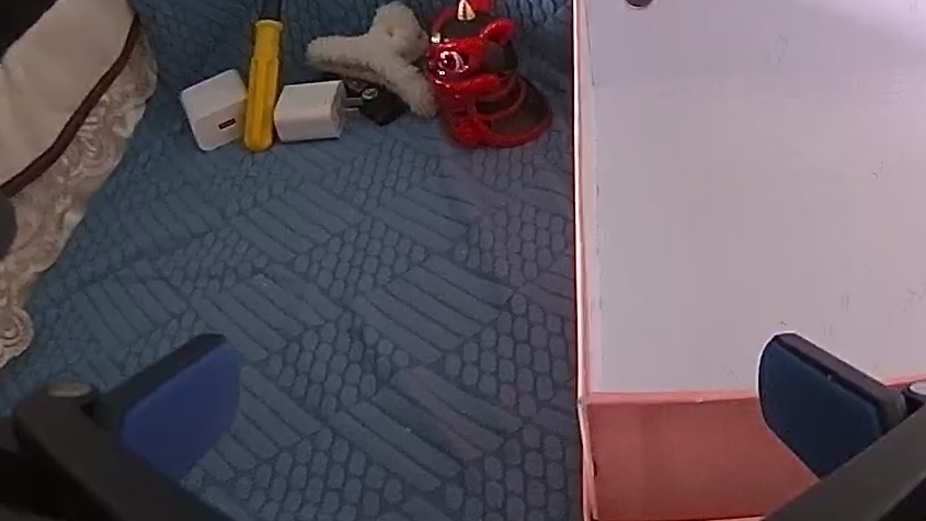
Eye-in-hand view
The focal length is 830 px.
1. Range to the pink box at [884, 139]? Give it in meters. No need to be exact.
Somewhere near 0.44 m.
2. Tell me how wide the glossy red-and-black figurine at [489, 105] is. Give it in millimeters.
Somewhere near 48 mm.
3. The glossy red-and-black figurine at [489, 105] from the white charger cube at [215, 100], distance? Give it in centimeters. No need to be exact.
19 cm
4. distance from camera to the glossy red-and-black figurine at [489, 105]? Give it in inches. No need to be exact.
18 in, roughly.
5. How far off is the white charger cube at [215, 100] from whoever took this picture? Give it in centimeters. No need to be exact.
It's about 52 cm away.
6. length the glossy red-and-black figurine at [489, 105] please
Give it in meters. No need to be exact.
I make the glossy red-and-black figurine at [489, 105] about 0.09 m.
